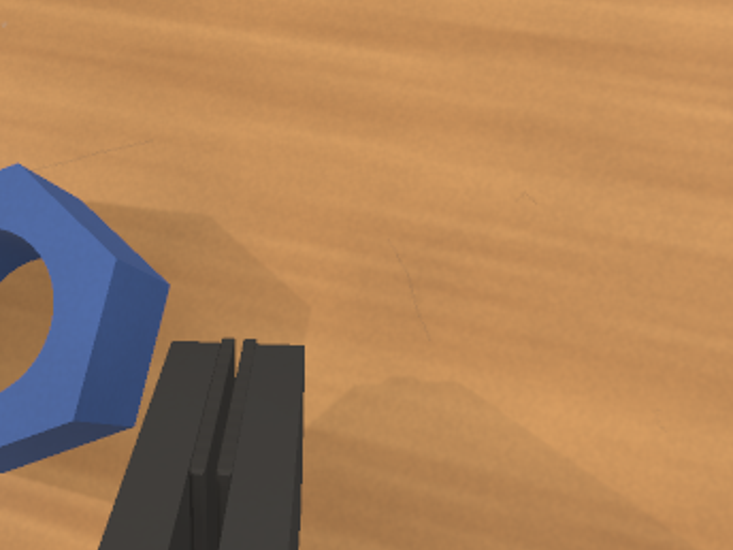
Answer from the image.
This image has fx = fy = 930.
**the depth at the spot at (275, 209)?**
12.2 cm

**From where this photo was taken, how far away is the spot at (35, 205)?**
10.9 cm

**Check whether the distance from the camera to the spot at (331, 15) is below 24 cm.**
yes

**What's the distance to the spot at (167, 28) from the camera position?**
13.0 cm

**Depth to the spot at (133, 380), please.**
11.6 cm

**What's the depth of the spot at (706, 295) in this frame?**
11.1 cm

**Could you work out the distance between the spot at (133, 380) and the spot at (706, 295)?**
6.9 cm

